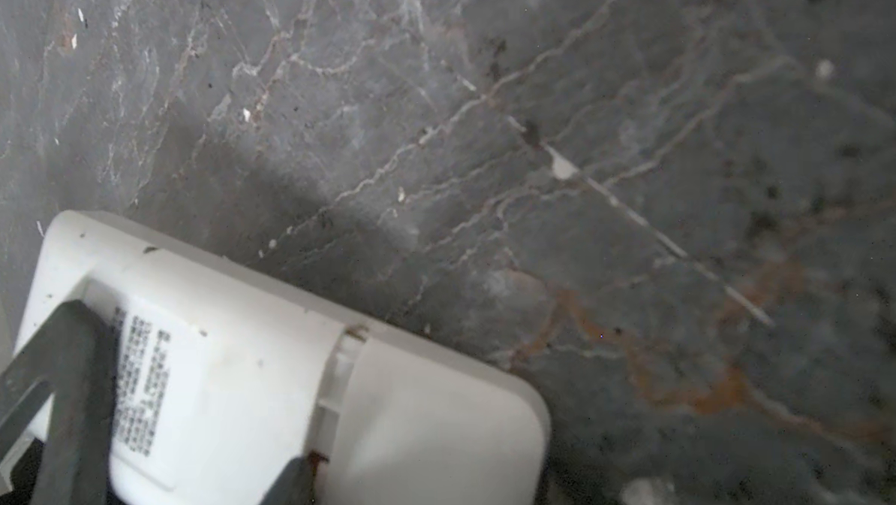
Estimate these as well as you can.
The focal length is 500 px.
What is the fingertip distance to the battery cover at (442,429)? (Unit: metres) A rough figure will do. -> About 0.02 m from the battery cover at (442,429).
